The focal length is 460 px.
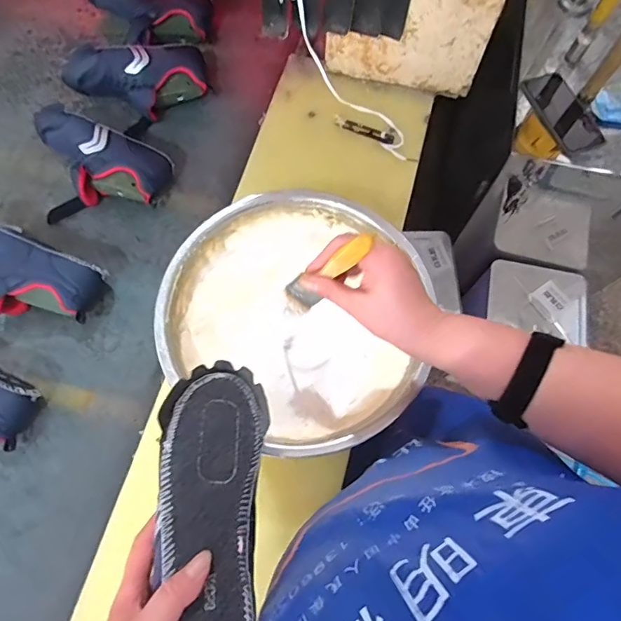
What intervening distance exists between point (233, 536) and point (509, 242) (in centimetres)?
103.7

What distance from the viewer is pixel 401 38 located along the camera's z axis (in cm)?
72.9

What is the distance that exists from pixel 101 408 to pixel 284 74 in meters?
0.643

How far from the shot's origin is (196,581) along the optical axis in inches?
12.46

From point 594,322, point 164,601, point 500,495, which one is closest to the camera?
point 500,495

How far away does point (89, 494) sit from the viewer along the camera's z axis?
62.3 cm

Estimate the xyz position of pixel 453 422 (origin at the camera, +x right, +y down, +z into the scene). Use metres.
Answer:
(0.164, 0.129, 0.527)

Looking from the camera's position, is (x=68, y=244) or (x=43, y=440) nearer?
(x=43, y=440)

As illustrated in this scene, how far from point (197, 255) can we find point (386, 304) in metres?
0.299

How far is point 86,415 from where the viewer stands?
0.656 meters

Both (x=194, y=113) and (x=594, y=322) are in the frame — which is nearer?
(x=194, y=113)

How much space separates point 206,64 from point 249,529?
82.7 centimetres

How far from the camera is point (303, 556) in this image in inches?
13.61

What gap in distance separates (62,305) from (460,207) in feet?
3.994

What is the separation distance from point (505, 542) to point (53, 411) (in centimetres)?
64.4

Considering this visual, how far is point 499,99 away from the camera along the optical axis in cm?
118.3

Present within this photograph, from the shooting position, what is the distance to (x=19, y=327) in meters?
0.699

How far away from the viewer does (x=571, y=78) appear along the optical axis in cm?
95.0

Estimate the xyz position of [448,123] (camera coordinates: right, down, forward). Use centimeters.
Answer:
(41.9, -56.7, 138.6)

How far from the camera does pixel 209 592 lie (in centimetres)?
32.6

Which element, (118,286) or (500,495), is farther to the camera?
(118,286)

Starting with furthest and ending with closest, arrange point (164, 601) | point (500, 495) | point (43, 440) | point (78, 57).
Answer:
point (78, 57) → point (43, 440) → point (164, 601) → point (500, 495)

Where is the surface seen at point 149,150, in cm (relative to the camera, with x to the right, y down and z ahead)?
(-26.0, -25.9, 74.0)
